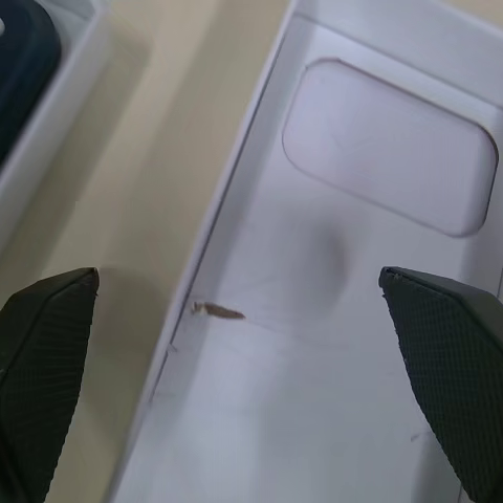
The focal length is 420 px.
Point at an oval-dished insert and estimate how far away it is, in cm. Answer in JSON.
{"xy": [362, 135], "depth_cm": 12.6}
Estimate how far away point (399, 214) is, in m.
0.124
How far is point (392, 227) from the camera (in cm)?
12.2
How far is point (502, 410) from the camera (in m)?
0.062
